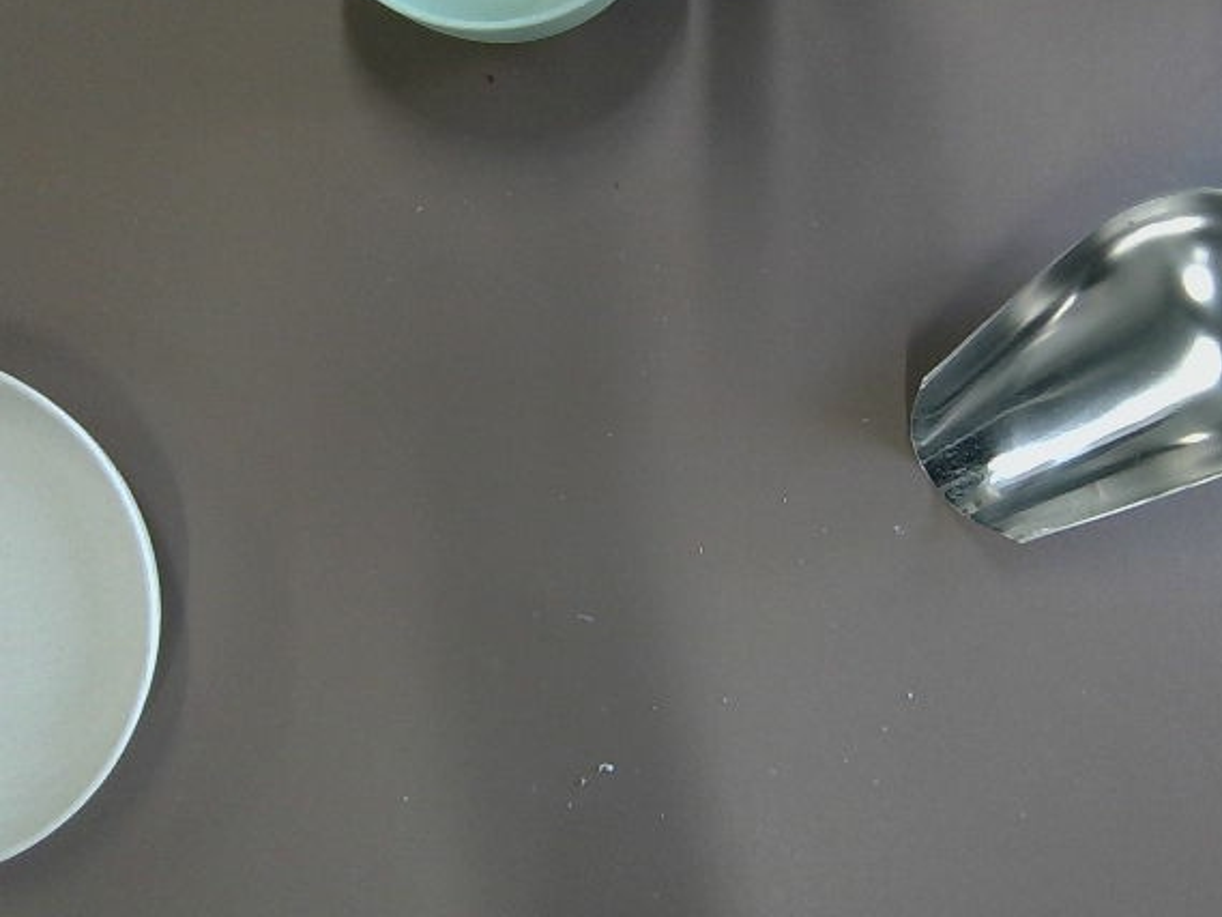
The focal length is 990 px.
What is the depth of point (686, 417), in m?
0.381
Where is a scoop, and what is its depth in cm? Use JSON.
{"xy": [1175, 348], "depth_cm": 35.0}
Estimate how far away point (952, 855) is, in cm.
37.3
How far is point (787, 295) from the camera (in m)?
0.381
